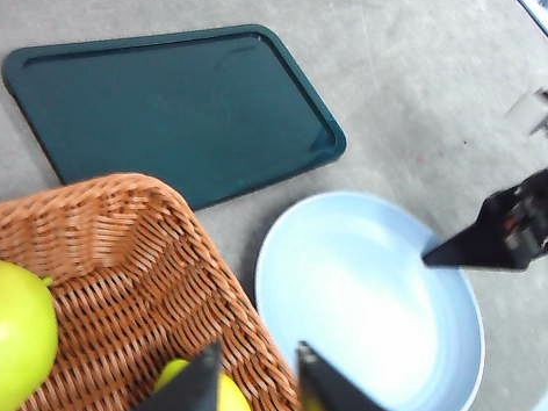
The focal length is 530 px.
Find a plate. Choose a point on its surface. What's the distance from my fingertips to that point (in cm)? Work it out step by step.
Where the fingertips would meet: pixel (263, 379), depth ≈ 12.3 cm
Plate: pixel (345, 283), depth ≈ 43.5 cm
Ahead = object depth - fingertip depth = 43.5 - 12.3 = 31.2 cm
Right of the fingertips ≈ 7.0 cm
Down from the fingertips ≈ -0.4 cm
Total distance = √(ahead² + right² + down²) = √(31.2² + 7.0² + (-0.4)²) = 32.0 cm
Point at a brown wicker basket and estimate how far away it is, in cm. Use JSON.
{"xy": [146, 291], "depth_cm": 34.5}
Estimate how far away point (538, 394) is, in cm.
47.3
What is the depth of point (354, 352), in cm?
40.9
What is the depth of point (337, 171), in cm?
49.4
